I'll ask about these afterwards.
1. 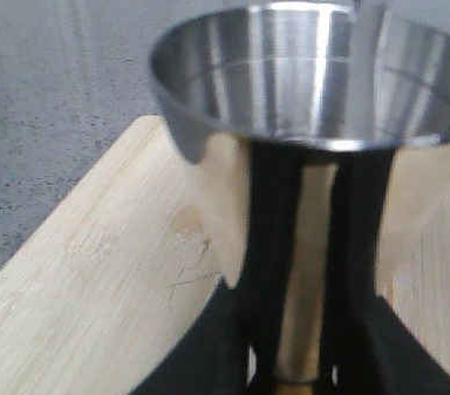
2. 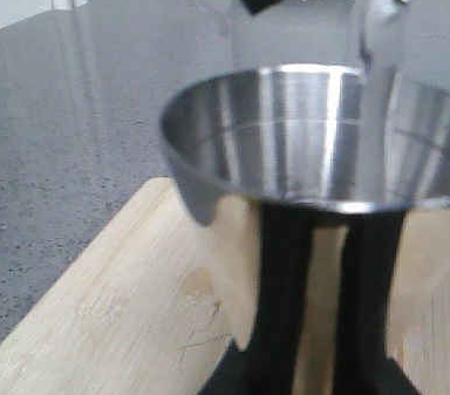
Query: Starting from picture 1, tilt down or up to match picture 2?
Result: up
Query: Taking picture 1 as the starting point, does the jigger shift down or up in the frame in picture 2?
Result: down
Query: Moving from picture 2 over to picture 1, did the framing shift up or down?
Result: down
